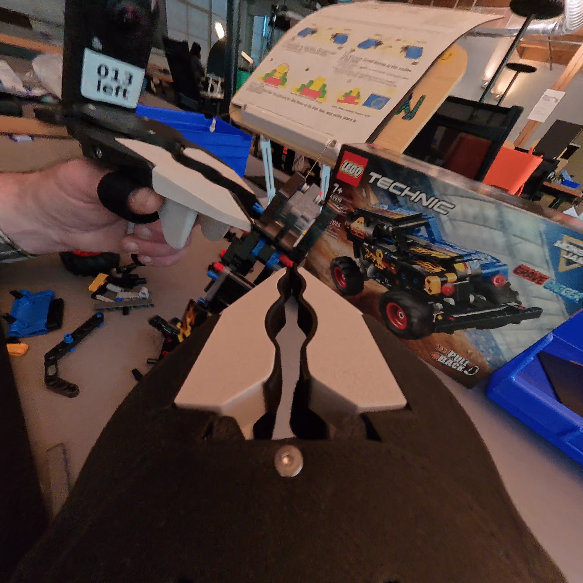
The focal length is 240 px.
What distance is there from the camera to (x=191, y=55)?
6.476 feet

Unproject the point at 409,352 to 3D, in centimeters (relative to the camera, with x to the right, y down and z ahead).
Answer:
(3.8, 2.0, 7.9)

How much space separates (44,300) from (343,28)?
23.11 inches

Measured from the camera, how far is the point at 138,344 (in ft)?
0.788

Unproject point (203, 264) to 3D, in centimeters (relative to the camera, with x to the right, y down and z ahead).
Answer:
(-12.8, -3.9, 35.6)

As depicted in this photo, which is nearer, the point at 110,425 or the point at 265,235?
the point at 110,425

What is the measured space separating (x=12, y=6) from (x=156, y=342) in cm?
730.6

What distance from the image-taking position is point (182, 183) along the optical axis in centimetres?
14.6

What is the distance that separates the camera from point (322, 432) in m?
0.214

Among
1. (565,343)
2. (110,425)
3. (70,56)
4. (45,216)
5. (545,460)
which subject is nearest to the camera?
(110,425)

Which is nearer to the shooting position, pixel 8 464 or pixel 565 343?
pixel 8 464

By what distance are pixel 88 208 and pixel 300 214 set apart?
175mm

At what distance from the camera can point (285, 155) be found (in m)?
2.628

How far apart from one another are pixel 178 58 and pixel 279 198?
285.8cm

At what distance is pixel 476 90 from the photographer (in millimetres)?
4655

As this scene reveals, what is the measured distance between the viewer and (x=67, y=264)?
278 millimetres

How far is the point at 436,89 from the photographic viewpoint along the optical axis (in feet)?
1.088

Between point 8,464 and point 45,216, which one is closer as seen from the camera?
point 8,464

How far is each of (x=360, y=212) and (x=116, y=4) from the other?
246 millimetres

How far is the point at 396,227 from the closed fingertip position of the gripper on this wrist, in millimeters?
170

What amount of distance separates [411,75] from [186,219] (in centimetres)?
38.6

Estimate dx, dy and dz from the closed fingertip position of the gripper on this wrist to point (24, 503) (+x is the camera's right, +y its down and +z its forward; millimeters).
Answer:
(-150, 134, -15)

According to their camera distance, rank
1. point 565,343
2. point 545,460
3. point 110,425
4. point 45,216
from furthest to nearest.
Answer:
1. point 565,343
2. point 545,460
3. point 45,216
4. point 110,425

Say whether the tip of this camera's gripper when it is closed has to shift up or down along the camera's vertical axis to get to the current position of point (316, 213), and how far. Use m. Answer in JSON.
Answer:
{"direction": "up", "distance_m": 0.035}

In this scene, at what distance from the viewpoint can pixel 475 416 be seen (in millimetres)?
265

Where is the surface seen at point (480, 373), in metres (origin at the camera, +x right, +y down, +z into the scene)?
(0.212, 0.092, 0.275)

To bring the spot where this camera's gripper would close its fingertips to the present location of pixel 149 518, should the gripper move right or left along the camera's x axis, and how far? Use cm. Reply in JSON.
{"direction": "left", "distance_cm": 2.5}
